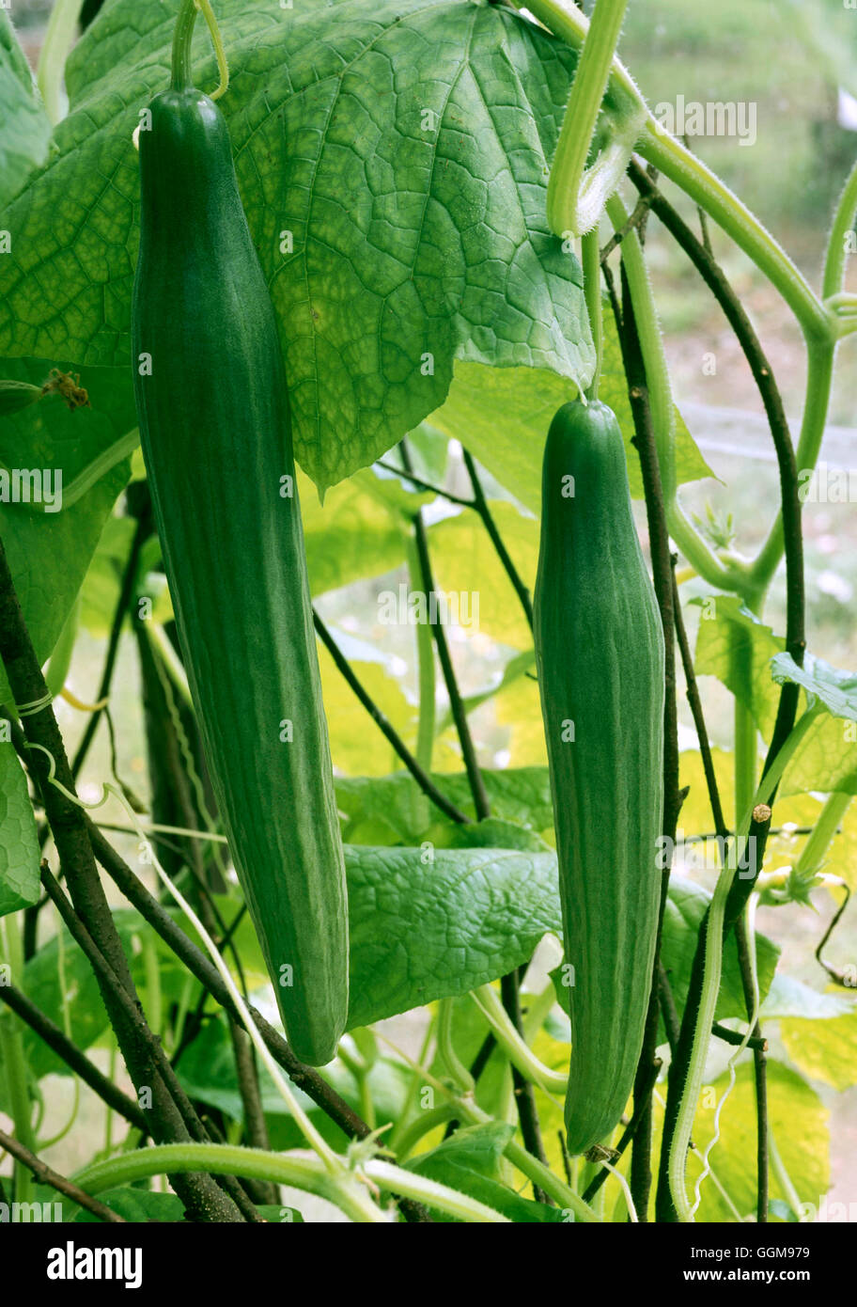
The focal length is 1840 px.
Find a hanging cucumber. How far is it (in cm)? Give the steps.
Position in the image: (602, 753)
Edges: (592, 402), (608, 1129)
Size in the image = √((608 − 592)² + (1129 − 402)²) = 727 px
Physical size ≈ 28.3 cm
Distance from the camera = focal length × physical size / size in the image = 1840 × 28.3 / 727 = 71.6 cm
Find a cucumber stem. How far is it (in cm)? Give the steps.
Position in the image: (593, 301)
Edges: (596, 224), (596, 399)
Size in the image = 399 − 224 = 175 px
Physical size ≈ 7.0 cm
Distance from the camera = focal length × physical size / size in the image = 1840 × 7.0 / 175 = 73.6 cm
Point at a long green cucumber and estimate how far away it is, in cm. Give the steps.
Position in the image: (241, 556)
Edges: (163, 93), (312, 1058)
Size in the image = √((312 − 163)² + (1058 − 93)²) = 976 px
Physical size ≈ 35.9 cm
Distance from the camera = focal length × physical size / size in the image = 1840 × 35.9 / 976 = 67.7 cm
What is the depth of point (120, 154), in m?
0.77
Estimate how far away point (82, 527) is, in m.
0.89
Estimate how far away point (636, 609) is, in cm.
71.1
